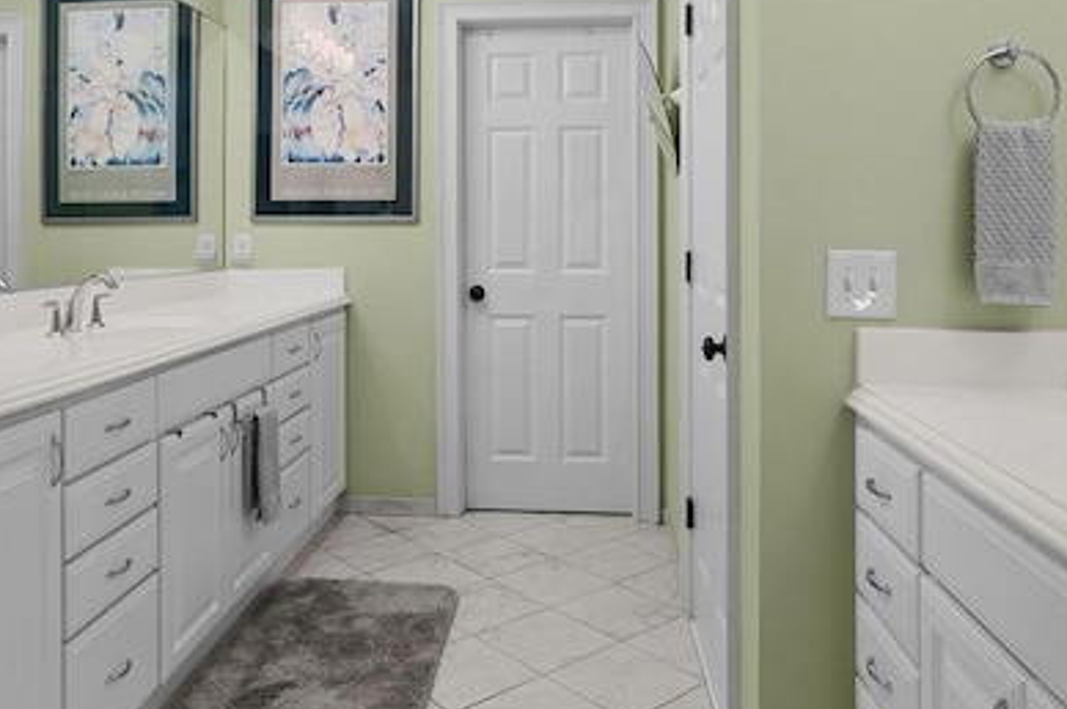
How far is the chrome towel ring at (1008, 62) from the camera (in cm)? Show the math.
Endpoints: (963, 84), (1062, 84)
Real size ≈ 17.4 cm
Size in the image = 1062 − 963 = 99 px
Focal length ≈ 870 px
Depth = focal length × real size / size in the image = 870 × 17.4 / 99 = 152.9 cm
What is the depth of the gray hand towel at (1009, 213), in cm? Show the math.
Endpoints: (1015, 121), (1014, 306)
Real size ≈ 31.6 cm
Size in the image = √((1015 − 1014)² + (306 − 121)²) = 185 px
Depth = focal length × real size / size in the image = 870 × 31.6 / 185 = 148.6 cm
